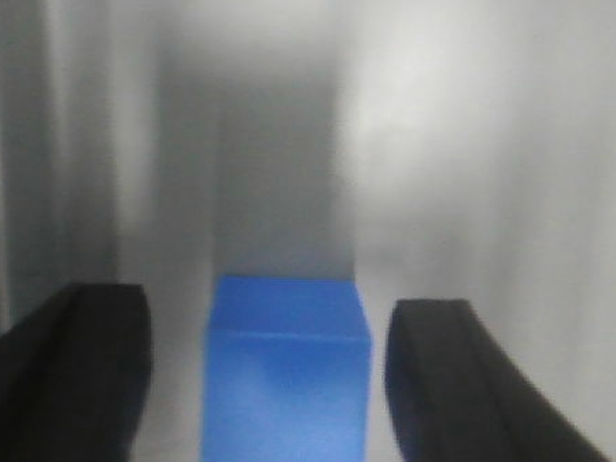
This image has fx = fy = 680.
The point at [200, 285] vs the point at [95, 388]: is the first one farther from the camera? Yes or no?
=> Yes.
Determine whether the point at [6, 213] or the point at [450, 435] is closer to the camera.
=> The point at [450, 435].
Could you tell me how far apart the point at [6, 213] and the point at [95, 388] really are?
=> 79 millimeters.
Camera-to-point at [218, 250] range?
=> 168 millimeters.
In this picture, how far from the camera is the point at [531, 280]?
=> 178 millimeters.
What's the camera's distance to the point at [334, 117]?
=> 163 millimeters.
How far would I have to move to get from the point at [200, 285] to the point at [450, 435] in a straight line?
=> 95 millimeters.
